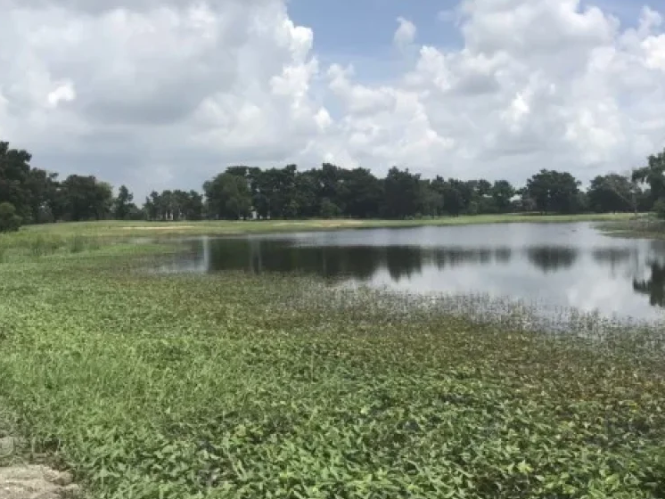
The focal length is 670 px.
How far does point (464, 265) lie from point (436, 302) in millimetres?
14782

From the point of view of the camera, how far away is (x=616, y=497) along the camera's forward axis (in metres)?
6.54

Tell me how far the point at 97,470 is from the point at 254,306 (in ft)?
47.9

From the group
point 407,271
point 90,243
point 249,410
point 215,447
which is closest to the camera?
point 215,447

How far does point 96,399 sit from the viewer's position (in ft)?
31.3

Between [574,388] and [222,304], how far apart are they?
44.1ft

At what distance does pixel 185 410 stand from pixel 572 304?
641 inches

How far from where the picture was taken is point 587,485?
6.84 m

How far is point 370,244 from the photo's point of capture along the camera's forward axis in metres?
59.1

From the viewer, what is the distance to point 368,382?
11.5 metres

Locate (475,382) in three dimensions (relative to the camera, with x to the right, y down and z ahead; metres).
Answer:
(2.44, 2.28, 11.41)

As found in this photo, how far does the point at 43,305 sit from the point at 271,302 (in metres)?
7.04

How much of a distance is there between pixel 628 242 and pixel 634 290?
108 ft

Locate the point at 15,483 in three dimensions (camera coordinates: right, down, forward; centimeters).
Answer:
(-308, 228, 663)

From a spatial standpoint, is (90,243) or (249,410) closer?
(249,410)

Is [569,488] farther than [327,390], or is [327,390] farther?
[327,390]

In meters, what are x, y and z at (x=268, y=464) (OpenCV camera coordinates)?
(-0.70, 2.39, 7.47)

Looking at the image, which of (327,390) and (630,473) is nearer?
(630,473)

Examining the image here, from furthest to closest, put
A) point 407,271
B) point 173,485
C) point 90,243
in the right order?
point 90,243, point 407,271, point 173,485

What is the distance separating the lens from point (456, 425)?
8951 mm

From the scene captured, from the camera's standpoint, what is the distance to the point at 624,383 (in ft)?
37.6

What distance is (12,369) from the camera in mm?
10885

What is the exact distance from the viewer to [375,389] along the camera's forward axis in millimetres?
10878
